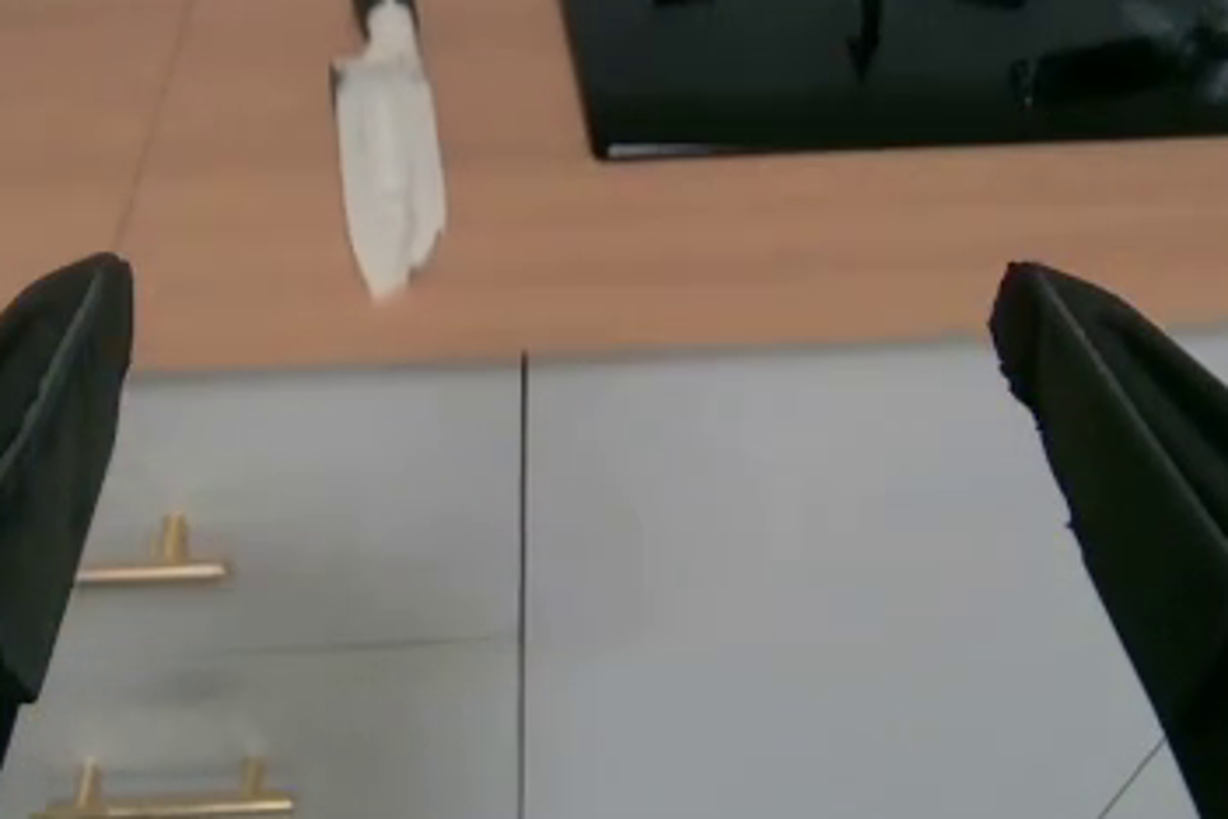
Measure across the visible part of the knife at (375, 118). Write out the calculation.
Physical span: about 3.9 cm
Edge pixels: (337, 122), (435, 112)
Span in the image = sqrt((435 - 337)^2 + (122 - 112)^2) = 99 px
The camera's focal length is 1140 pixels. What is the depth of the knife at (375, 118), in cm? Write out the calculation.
Distance from the camera = focal length * physical span / span in the image = 1140 * 3.9 / 99 = 44.9 cm
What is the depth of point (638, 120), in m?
0.461
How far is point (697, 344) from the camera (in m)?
0.413
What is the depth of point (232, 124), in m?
0.464
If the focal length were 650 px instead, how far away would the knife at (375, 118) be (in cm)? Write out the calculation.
Distance from the camera = focal length * physical span / span in the image = 650 * 3.9 / 99 = 25.6 cm
